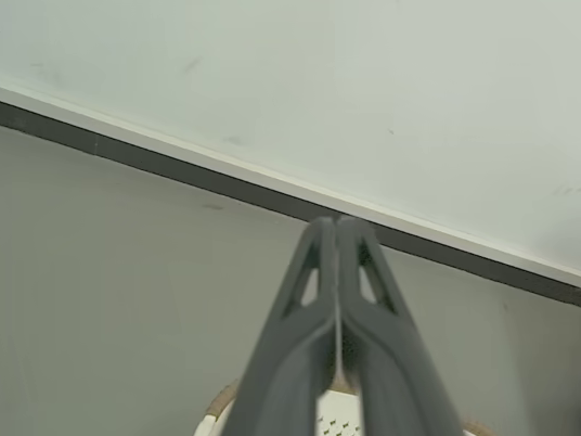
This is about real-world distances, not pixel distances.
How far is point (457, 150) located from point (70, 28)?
536 mm

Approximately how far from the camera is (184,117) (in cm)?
74.1

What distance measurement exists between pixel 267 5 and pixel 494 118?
333 millimetres

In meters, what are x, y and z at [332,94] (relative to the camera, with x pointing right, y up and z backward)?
(0.056, 0.164, -0.693)

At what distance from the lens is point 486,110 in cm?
68.5

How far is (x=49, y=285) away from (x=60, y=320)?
0.05 m

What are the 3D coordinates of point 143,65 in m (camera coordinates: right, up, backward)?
(-0.190, 0.200, -0.693)

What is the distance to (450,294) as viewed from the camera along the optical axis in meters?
0.83

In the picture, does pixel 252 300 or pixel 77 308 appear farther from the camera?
pixel 252 300

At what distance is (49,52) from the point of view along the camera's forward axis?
2.276 ft

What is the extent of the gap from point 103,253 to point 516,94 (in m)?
0.56

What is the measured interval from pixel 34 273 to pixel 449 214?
22.53 inches

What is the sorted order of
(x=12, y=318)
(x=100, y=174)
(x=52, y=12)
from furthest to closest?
(x=100, y=174) → (x=52, y=12) → (x=12, y=318)

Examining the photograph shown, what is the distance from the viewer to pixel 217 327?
65.1cm

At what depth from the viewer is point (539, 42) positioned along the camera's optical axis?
618 millimetres

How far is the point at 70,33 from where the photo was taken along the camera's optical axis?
0.67 metres

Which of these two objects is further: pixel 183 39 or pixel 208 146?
pixel 208 146

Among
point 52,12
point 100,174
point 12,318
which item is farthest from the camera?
point 100,174

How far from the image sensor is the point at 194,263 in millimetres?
711

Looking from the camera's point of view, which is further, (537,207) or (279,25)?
(537,207)

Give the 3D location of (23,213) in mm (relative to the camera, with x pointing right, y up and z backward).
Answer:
(-331, 7, -679)

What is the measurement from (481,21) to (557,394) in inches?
20.97

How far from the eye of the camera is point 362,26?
0.63 metres
